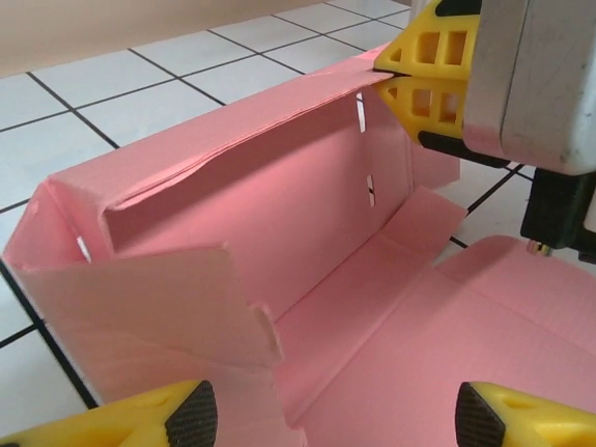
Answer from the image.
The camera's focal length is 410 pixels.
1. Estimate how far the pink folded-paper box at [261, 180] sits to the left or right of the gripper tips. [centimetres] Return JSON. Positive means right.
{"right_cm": -3.2}
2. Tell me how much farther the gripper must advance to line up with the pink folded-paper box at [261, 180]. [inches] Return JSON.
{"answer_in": 4.1}
